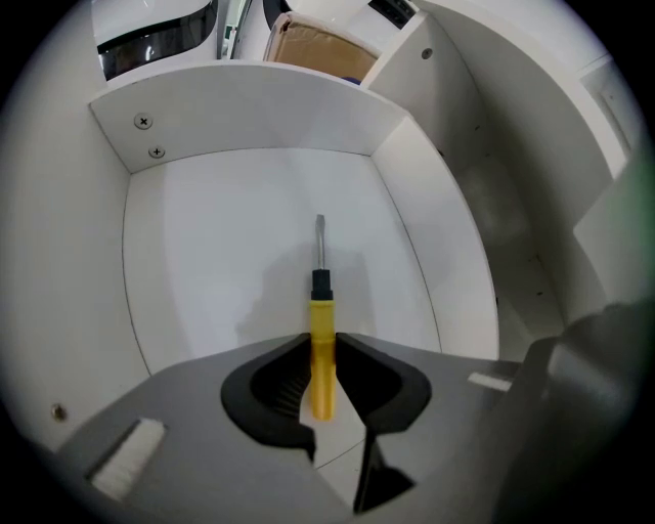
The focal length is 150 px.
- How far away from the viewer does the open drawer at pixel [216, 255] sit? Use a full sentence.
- Relative to the camera, the open drawer at pixel [216, 255] sits at a depth of 96 mm.
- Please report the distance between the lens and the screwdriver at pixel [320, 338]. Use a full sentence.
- The screwdriver at pixel [320, 338] lies at roughly 100 mm from the camera.
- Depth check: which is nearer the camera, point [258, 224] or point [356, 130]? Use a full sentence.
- When point [258, 224] and point [356, 130] are compared by distance to the camera, the closer is point [258, 224].
